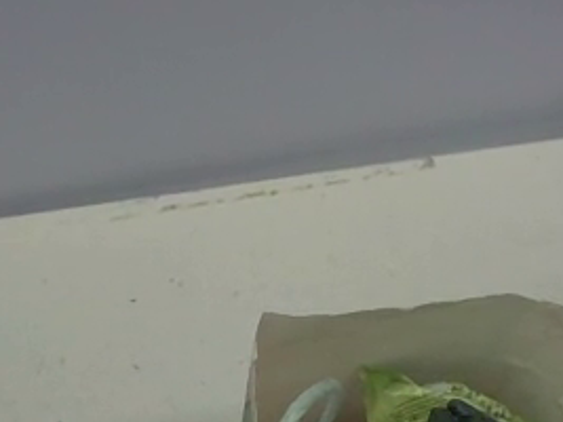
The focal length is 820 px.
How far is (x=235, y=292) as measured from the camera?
0.639 meters

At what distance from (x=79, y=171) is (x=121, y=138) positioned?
4.8cm

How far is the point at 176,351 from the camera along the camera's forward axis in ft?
1.962

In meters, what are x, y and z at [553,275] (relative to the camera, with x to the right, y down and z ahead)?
(0.217, 0.053, 0.671)

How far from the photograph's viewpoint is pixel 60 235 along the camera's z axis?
26.25 inches

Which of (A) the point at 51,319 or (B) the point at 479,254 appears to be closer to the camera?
(A) the point at 51,319

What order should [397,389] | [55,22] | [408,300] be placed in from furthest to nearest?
[408,300]
[55,22]
[397,389]

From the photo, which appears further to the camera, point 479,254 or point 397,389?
point 479,254

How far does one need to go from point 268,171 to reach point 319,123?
0.063 meters

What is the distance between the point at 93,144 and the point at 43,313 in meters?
0.140

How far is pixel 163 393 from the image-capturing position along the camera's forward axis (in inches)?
22.56

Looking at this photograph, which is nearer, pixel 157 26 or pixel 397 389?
pixel 397 389

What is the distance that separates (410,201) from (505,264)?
0.096 metres

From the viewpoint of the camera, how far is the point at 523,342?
338mm

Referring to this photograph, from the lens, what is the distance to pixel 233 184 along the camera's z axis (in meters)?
0.718

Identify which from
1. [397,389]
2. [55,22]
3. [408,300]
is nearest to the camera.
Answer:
[397,389]

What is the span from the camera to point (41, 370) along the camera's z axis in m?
0.580

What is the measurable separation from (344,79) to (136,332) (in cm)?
26.0

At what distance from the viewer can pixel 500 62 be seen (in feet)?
2.331

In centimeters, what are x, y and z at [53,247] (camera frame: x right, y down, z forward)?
(-18.5, 3.0, 65.8)

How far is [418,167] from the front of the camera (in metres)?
0.745

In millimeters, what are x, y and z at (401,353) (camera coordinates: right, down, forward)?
(49, 59, 337)

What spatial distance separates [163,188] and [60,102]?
0.421 feet
